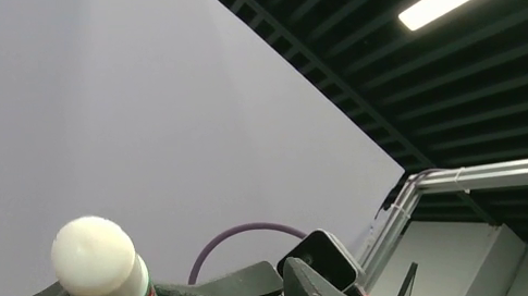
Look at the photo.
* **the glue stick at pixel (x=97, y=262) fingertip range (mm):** 59
